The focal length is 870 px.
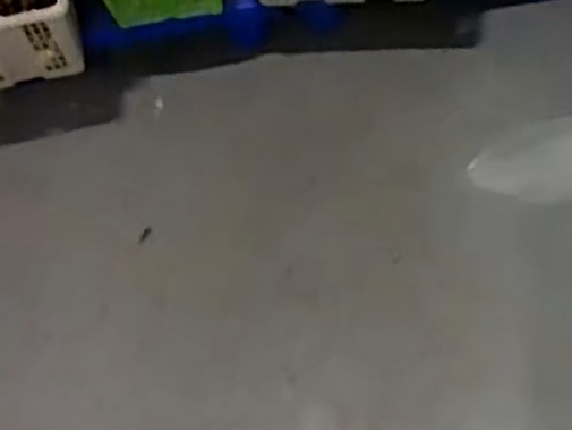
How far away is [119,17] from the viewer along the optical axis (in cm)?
155.6

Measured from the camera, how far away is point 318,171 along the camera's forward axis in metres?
1.497

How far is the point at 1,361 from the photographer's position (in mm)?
1523

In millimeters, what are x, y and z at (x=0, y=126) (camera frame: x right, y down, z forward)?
(-526, -158, 1695)

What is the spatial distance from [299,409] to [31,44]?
29.16 inches

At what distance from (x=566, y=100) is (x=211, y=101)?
2.210ft

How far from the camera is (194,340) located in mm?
1412

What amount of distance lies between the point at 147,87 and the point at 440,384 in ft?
2.523

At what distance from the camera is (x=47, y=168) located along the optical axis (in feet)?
5.452

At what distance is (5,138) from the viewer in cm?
170.2

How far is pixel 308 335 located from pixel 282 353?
0.165ft

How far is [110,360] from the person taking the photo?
4.811 ft

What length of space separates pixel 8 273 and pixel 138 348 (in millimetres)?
321

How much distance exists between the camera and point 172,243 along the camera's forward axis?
1524 mm

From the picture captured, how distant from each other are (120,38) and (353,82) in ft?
1.455

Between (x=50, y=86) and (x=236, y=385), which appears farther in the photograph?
(x=50, y=86)

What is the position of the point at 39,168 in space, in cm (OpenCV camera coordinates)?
(-45.0, -8.0, 166.5)

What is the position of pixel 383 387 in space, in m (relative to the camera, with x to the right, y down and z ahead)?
(0.153, 0.269, 1.322)

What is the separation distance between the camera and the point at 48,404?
145.2cm

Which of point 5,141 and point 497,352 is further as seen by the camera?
point 5,141
